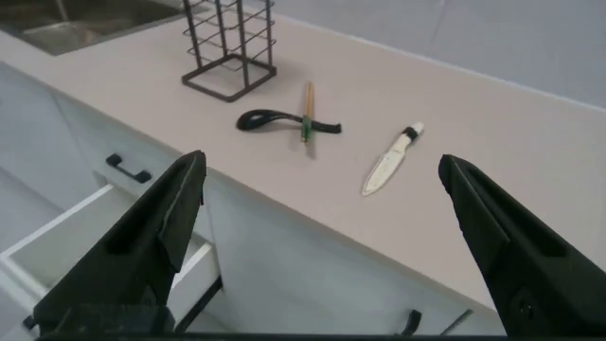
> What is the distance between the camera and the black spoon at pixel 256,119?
It's 48.8 cm away.
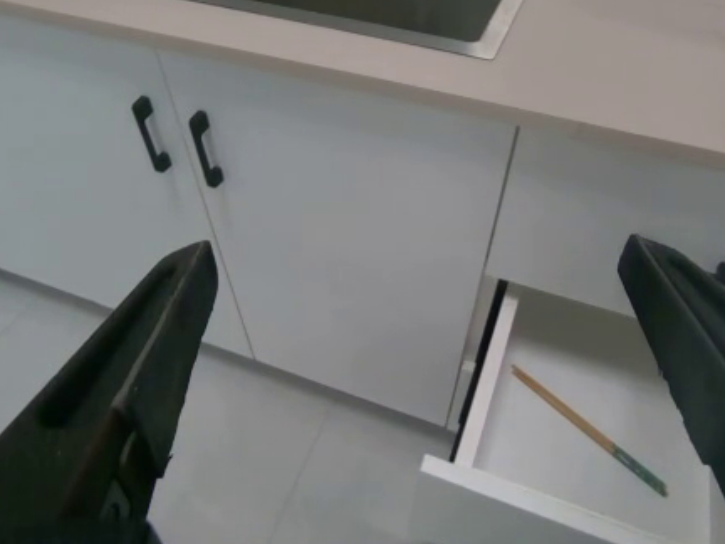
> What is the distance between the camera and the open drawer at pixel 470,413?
It's 57.7 cm away.
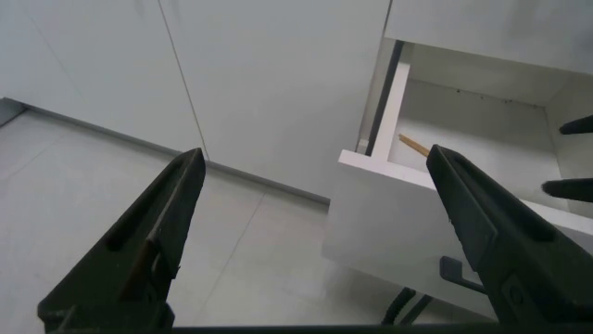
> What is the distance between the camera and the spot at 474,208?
It's 9.5 cm away.
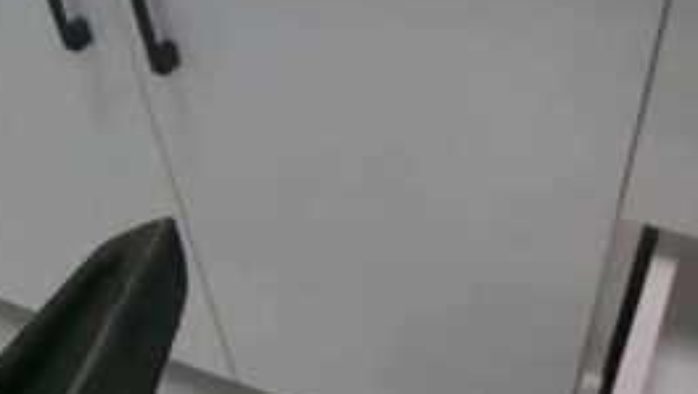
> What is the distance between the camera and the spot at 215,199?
It's 77.0 cm away.
